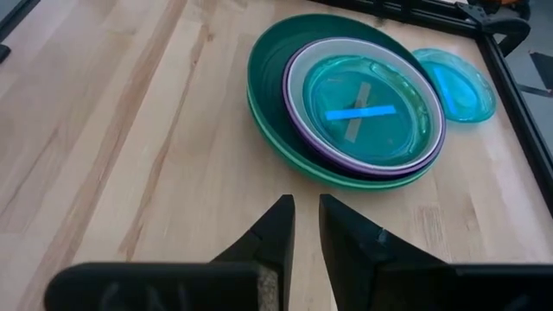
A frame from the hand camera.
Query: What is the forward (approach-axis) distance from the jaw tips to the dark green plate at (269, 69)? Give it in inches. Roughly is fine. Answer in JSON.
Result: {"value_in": 9}
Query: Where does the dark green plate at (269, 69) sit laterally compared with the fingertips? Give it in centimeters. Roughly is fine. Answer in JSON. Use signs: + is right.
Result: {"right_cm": -2}
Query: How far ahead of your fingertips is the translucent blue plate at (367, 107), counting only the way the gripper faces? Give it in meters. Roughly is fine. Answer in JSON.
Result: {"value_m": 0.24}
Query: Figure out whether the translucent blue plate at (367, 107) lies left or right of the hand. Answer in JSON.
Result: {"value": "right"}
